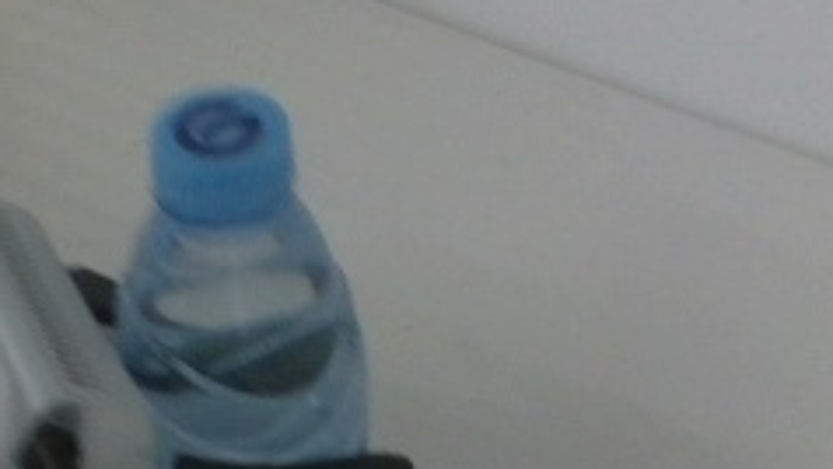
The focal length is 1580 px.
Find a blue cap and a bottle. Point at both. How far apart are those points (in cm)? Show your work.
Blue cap: pixel (225, 127), depth: about 35.3 cm
Bottle: pixel (239, 334), depth: about 37.0 cm
Gap across the image: about 4.6 cm
Depth gap = 37.0 - 35.3 = 1.7 cm
Total distance = sqrt(gap across the image^2 + depth gap^2) = sqrt(4.6^2 + 1.7^2) = 4.9 cm
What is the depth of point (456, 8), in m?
0.64
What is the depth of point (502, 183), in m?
0.59
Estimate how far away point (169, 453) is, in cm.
39.4
